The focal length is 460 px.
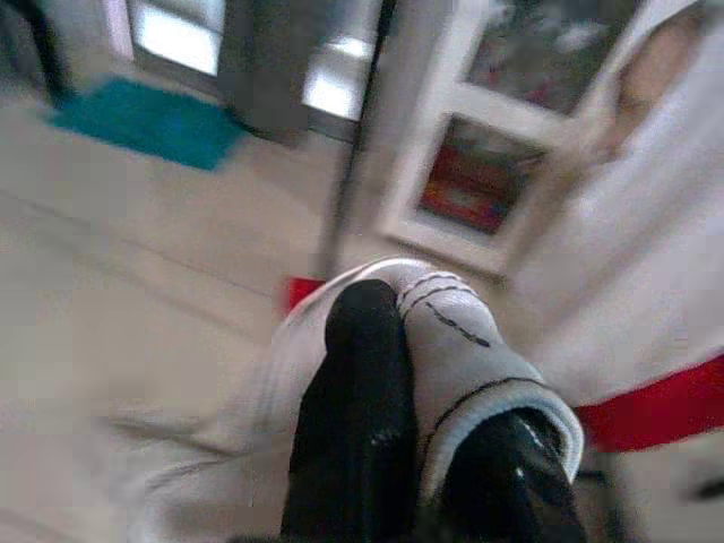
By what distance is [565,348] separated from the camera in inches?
28.91

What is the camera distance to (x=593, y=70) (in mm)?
869

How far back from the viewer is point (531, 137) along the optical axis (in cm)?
96.5

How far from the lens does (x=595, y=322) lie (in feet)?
2.225

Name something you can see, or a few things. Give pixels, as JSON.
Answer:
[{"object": "soft grey-white shirt", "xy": [441, 339]}]

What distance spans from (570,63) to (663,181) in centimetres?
43.1

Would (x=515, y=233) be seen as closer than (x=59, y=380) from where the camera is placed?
No

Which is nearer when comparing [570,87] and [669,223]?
[669,223]

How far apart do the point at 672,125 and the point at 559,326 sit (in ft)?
1.082

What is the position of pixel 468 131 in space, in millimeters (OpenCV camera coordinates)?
(221, -300, 988)

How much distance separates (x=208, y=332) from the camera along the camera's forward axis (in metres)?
0.911

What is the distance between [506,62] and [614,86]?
1.146 ft

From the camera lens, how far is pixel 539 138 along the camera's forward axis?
96.2 centimetres

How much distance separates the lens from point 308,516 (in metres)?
0.075

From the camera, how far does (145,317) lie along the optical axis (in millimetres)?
904

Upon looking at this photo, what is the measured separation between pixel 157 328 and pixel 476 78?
0.806m

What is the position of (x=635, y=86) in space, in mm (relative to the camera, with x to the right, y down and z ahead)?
(340, -234, 577)

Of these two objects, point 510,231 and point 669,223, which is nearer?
point 669,223
